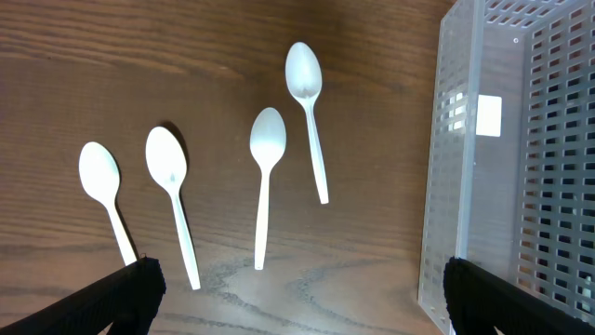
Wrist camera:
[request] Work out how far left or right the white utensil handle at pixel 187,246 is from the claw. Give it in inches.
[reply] 4.5in left
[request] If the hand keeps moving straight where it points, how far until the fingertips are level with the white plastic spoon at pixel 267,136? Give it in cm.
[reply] roughly 22.7cm
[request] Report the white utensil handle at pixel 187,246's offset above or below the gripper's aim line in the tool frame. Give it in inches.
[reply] 5.3in down
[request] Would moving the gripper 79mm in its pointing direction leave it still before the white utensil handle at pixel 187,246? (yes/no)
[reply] yes
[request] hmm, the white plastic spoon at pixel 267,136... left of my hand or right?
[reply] left
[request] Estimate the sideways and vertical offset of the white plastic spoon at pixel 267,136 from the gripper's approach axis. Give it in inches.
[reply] 1.3in left and 1.4in down
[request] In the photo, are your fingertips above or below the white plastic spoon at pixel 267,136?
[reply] below
